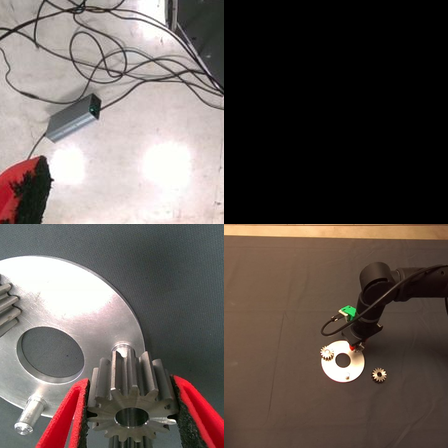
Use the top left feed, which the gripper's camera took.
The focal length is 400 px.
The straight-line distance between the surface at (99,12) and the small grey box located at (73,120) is 0.39 m.
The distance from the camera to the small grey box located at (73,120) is 1.41 m.
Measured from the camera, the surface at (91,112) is 1.40 m away.
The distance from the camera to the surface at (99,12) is 1.23 m.
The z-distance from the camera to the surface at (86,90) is 1.46 m.
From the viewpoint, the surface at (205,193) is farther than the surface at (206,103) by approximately 0.38 m.
